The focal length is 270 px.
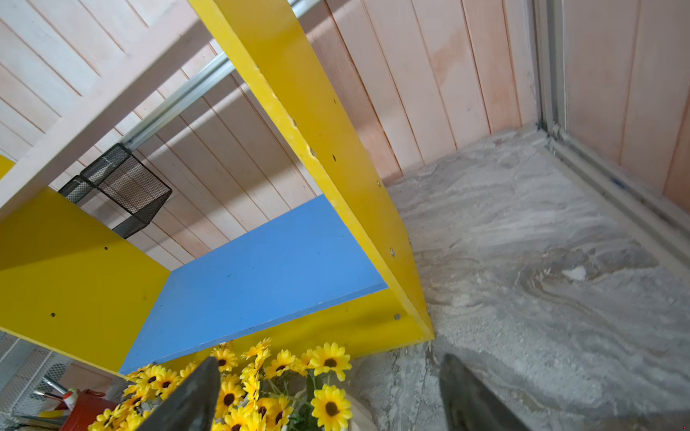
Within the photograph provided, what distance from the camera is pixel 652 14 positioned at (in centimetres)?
31.0

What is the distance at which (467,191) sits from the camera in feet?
1.669

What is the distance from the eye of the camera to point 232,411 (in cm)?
27.7

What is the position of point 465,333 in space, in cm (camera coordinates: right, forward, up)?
(15.5, 35.7, -14.2)

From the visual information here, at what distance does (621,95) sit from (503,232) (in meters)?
0.223

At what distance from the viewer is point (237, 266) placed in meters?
0.465

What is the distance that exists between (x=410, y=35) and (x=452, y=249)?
1.122ft

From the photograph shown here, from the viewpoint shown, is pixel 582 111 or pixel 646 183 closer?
pixel 646 183

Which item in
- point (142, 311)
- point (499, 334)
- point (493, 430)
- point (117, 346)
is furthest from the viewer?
point (142, 311)

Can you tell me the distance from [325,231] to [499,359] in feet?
0.856

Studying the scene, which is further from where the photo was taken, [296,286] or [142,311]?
[142,311]

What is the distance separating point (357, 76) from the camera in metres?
0.505

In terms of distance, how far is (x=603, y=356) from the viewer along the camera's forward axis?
283 mm

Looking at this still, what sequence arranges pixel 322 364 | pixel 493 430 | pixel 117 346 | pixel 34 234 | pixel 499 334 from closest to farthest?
1. pixel 493 430
2. pixel 322 364
3. pixel 499 334
4. pixel 34 234
5. pixel 117 346

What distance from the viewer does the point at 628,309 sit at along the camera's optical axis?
0.298m

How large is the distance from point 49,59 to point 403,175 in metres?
0.735

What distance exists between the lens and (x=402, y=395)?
0.345 m

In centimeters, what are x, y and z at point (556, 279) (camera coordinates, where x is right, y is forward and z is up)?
(26.0, 34.7, -7.4)

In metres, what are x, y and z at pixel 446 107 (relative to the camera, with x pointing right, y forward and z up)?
(0.194, 0.536, 0.195)

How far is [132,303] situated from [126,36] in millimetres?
456

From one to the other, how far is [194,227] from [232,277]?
14.65 inches

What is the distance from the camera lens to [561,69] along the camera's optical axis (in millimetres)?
472

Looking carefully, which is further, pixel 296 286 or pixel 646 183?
pixel 646 183
